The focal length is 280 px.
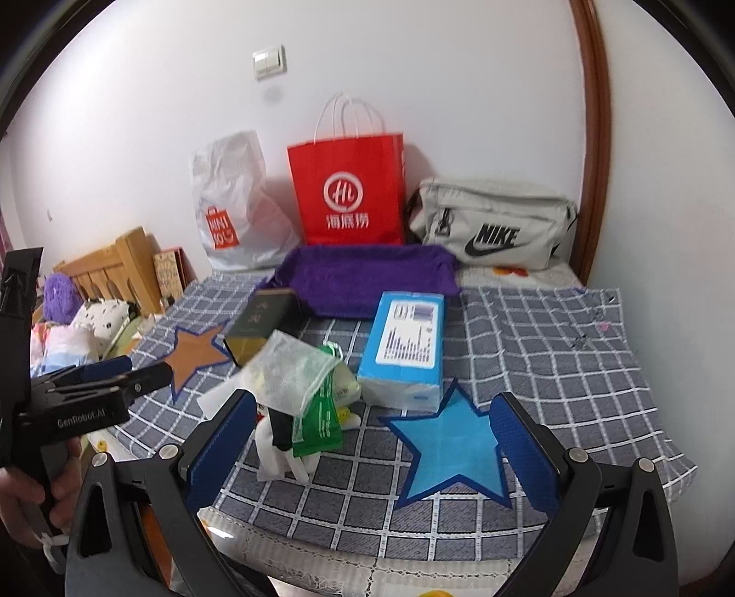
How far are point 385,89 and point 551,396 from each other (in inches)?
26.68

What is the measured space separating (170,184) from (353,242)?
68.7 cm

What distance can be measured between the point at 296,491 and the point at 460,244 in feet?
1.697

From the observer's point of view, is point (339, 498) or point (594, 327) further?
point (594, 327)

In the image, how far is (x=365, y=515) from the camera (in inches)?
8.50

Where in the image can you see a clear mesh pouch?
(289, 372)

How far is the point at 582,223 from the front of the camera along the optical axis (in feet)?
1.884

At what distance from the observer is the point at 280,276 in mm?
544

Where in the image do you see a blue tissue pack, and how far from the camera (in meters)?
[406, 345], 0.320 meters

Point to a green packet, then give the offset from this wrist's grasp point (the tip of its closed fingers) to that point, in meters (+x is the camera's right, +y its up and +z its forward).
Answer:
(319,423), offset (-0.051, -0.066, 0.115)

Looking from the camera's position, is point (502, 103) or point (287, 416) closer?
point (287, 416)

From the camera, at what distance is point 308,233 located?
2.074ft

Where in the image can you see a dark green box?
(259,324)

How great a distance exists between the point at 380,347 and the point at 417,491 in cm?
16.3

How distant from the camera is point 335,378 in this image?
29.0 centimetres

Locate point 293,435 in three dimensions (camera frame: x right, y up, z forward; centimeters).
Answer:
(-7.8, -11.9, 25.0)

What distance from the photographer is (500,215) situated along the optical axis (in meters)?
0.510

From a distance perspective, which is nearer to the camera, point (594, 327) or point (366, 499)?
point (366, 499)

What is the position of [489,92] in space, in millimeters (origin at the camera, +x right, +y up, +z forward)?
(266, 505, 460)

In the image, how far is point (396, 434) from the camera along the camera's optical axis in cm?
28.7

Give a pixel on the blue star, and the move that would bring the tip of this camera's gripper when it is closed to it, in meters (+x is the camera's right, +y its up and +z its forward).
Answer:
(449, 446), offset (0.079, -0.104, 0.138)

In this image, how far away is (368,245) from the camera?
1.968 ft

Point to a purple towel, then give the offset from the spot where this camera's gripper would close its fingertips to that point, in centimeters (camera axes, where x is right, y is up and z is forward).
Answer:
[367,280], offset (-1.3, 9.8, 41.7)
